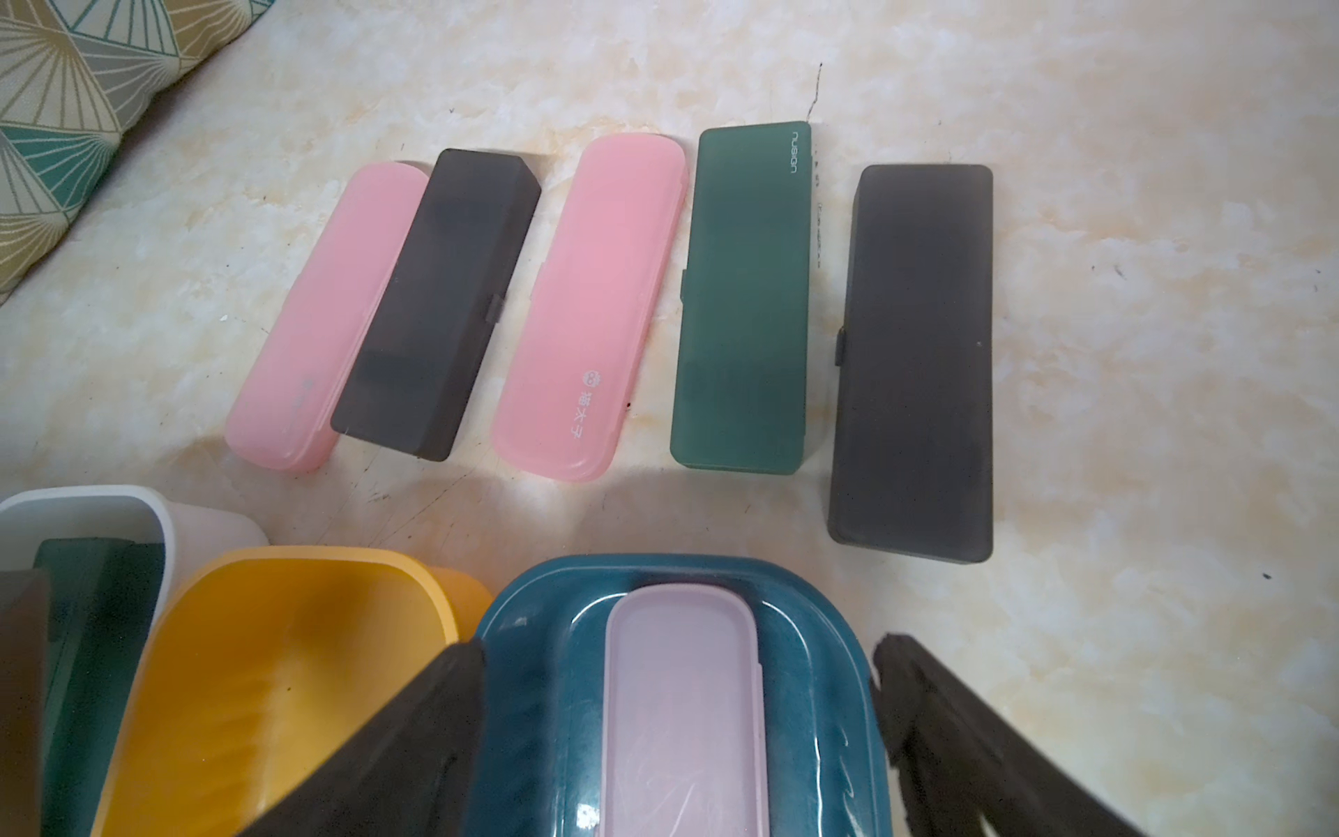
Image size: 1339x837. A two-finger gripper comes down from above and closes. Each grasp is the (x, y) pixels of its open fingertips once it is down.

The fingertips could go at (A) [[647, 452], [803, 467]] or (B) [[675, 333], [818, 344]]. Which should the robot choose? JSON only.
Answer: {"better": "B", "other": "off_balance"}

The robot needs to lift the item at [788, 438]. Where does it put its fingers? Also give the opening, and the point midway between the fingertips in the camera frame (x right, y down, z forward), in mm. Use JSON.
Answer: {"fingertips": [[672, 298], [819, 298]], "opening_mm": 90, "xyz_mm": [45, -67, 291]}

